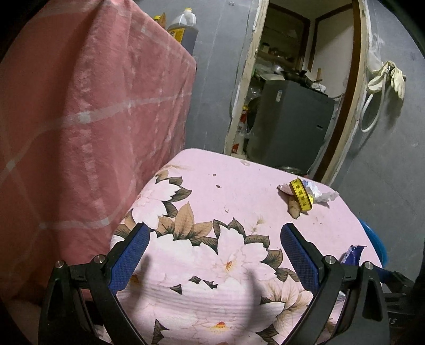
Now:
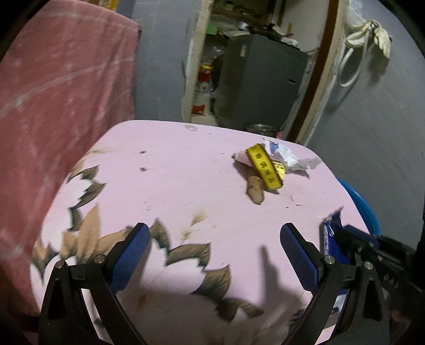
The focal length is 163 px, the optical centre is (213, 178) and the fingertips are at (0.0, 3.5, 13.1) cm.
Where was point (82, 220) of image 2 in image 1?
[176, 211]
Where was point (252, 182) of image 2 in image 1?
[292, 204]
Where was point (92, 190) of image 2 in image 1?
[182, 193]
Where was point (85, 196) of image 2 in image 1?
[176, 195]
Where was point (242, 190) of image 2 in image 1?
[285, 209]
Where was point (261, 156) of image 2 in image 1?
[299, 187]
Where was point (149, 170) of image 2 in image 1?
[222, 187]
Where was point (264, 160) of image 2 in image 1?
[301, 190]
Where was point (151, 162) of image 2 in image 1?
[222, 182]
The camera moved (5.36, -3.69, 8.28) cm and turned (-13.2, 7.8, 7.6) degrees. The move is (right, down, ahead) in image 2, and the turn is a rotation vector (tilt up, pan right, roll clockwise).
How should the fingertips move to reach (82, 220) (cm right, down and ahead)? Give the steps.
In image 1: (176, 211)
Lens distortion: too large to triangulate
Depth ≈ 11.3 cm
Right of the camera ≈ -12.3 cm
Down from the camera ≈ 4.0 cm
Offset = (right, down, depth) - fingertips = (-12.3, 4.0, 11.3) - (0.0, 3.5, 13.1) = (-12.3, 0.5, -1.8) cm
Is that point where the fingertips would close? no
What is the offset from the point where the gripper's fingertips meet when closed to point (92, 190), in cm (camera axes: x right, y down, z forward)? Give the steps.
In image 1: (182, 193)
Lens distortion: too large to triangulate
Depth ≈ 14.1 cm
Right of the camera ≈ -13.1 cm
Down from the camera ≈ 1.3 cm
Offset = (right, down, depth) - fingertips = (-13.1, 1.3, 14.1) - (0.0, 3.5, 13.1) = (-13.1, -2.2, 1.0) cm
Is that point where the fingertips would close? no
